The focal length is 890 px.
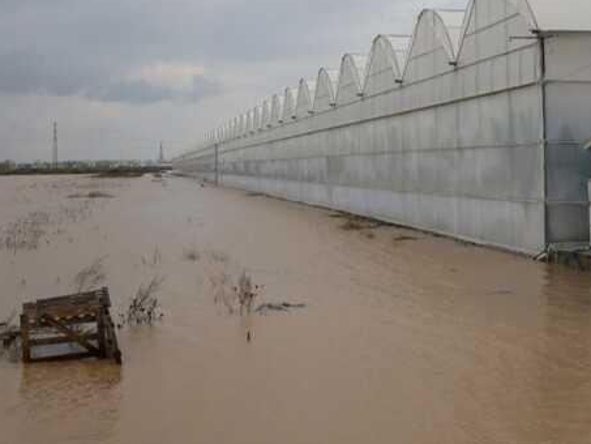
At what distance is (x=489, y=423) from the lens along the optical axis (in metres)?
7.92

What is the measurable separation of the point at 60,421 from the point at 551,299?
27.8 ft

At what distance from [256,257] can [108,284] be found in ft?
17.3

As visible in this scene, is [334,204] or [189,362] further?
[334,204]

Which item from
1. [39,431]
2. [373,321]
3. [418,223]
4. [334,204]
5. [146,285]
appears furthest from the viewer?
[334,204]

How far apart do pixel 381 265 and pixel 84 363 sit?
9.93 m

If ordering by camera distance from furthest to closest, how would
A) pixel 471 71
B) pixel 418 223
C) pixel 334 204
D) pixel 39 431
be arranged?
pixel 334 204, pixel 418 223, pixel 471 71, pixel 39 431

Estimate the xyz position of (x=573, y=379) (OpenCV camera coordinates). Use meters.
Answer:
(2.93, 1.67, 9.22)

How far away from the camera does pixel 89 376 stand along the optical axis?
35.9ft

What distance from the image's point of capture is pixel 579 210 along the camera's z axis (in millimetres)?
19955

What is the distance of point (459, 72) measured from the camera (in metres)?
25.0

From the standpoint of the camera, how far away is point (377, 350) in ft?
37.3

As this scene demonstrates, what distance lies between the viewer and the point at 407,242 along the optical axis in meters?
25.9

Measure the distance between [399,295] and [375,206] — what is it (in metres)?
19.4

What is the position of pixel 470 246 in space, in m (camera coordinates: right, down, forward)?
(4.75, 0.67, 23.93)

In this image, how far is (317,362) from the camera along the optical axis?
10.9 m

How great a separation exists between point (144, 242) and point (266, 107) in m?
43.1

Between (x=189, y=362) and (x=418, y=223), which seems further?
(x=418, y=223)

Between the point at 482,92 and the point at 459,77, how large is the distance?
5.87 ft

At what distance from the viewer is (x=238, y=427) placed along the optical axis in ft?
27.8

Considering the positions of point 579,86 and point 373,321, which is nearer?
point 373,321

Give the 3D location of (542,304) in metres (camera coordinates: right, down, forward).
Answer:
(3.98, 1.35, 14.12)

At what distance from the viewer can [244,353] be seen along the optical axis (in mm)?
11706
